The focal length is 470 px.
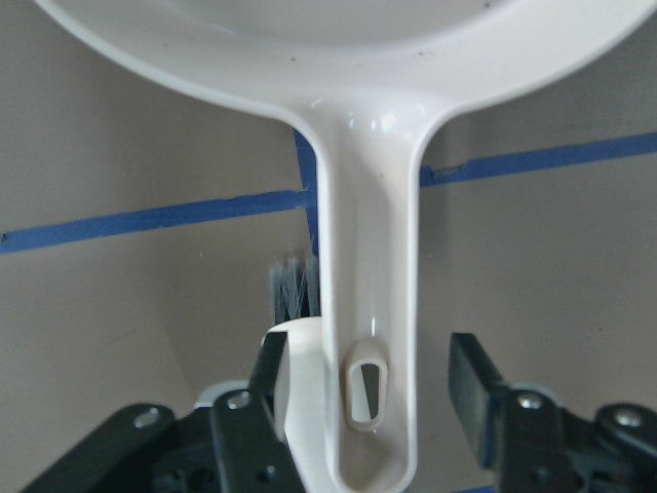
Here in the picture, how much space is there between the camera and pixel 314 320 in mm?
205

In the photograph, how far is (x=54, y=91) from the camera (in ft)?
0.609

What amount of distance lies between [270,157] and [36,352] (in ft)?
0.491

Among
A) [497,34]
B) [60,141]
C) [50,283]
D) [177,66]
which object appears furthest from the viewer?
[50,283]

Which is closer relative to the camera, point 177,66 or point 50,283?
point 177,66

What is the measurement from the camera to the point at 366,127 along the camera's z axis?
15.0 centimetres

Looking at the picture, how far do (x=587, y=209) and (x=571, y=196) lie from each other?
0.46 inches

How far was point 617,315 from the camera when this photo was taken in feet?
0.837

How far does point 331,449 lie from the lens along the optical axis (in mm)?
155

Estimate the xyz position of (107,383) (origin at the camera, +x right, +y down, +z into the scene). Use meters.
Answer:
(-0.114, 0.070, 0.240)

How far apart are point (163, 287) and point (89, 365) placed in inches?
2.30

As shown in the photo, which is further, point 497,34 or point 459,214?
point 459,214

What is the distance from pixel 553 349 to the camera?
259 mm

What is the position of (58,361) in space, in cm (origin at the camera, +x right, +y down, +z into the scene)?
(-13.5, 5.7, 23.2)

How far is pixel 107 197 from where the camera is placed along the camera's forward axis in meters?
0.204

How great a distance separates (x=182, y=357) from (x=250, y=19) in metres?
0.161

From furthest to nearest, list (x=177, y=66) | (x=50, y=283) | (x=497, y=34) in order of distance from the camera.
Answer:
(x=50, y=283) > (x=497, y=34) > (x=177, y=66)

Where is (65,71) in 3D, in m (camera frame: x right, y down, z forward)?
(-0.103, -0.067, 0.183)

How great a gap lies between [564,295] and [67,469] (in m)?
0.233

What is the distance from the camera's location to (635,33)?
0.200 metres

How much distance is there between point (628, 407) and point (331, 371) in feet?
0.267

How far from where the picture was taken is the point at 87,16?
129mm

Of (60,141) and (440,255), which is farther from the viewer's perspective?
(440,255)
